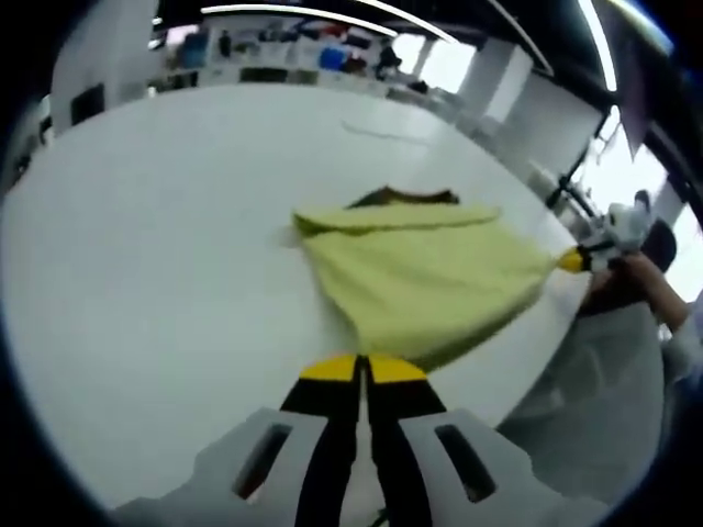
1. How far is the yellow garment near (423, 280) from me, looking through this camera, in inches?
8.4
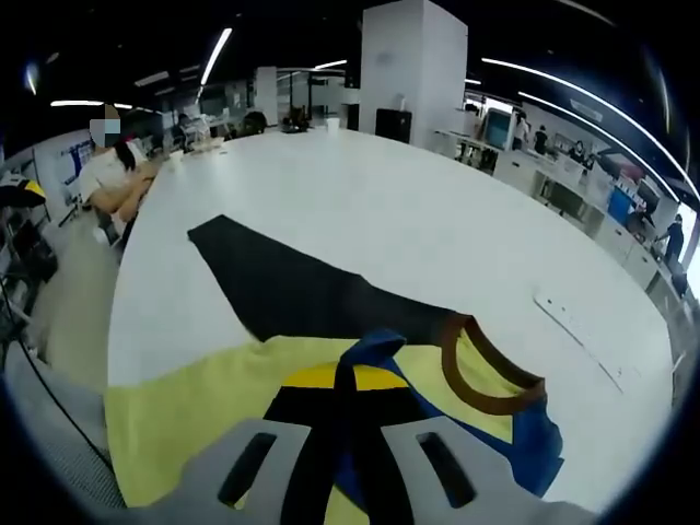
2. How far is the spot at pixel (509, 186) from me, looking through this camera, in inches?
26.9
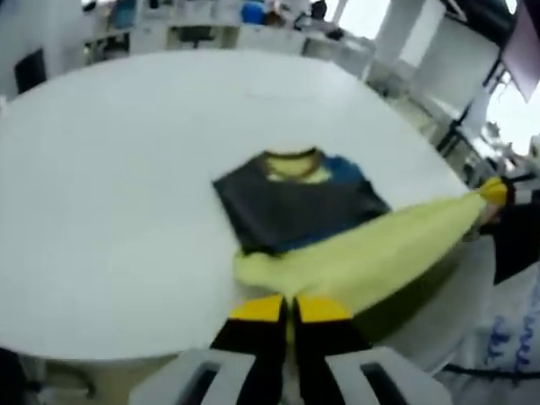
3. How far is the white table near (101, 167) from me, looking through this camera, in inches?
13.9
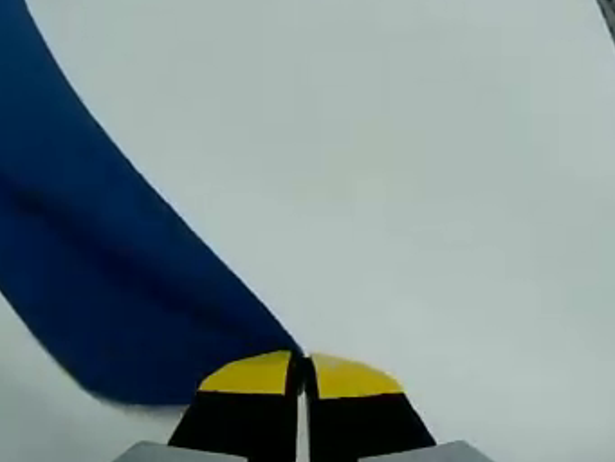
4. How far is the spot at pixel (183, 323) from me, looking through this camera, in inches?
6.1
